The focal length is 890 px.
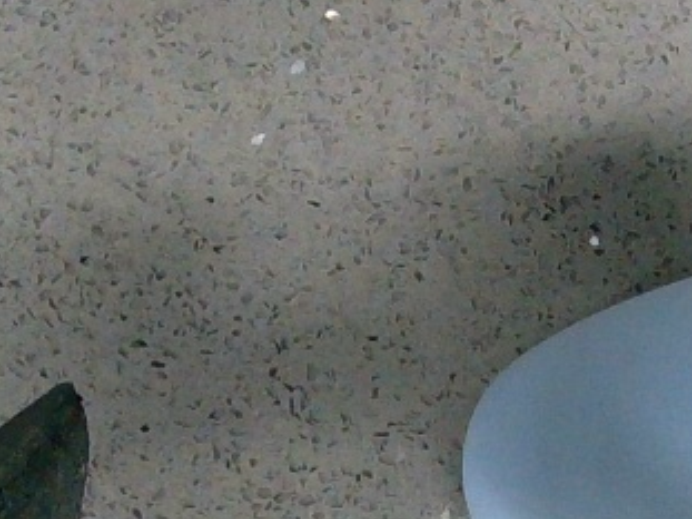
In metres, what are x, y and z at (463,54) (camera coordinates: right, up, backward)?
(0.029, 0.050, -0.215)

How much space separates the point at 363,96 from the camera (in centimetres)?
21.4

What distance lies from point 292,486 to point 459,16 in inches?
4.67

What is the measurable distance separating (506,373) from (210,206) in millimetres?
78

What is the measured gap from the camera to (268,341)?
20.6 cm

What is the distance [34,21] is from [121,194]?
0.158 ft

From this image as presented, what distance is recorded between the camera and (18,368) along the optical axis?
20.6cm

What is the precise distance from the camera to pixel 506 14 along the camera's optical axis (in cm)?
21.6

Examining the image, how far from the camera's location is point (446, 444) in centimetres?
20.4

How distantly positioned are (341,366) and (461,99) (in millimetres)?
70

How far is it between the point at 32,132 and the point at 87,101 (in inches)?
0.59

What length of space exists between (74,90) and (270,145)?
0.049 metres

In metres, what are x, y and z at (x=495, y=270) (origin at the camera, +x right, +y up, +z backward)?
(0.035, -0.003, -0.208)

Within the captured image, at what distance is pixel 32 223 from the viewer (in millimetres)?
210

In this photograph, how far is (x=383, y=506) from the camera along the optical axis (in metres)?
0.202

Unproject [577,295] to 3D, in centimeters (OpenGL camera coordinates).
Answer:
(5.4, -0.8, -20.8)

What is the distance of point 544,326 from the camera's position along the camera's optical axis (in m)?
0.207

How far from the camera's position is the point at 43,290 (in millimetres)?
208
